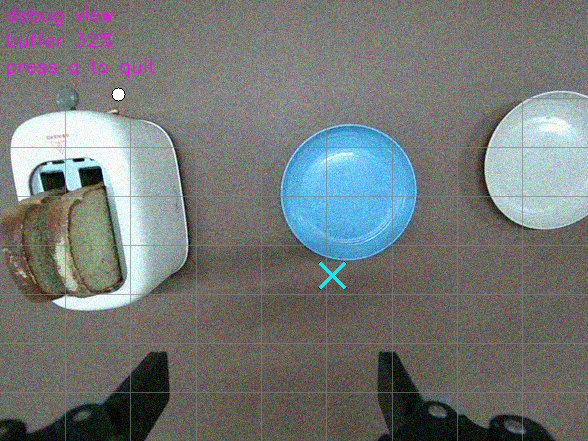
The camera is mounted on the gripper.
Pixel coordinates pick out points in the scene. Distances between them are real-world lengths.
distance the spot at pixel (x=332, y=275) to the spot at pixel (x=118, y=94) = 41.8cm
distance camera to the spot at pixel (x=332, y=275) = 56.4cm
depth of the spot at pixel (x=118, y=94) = 51.5cm
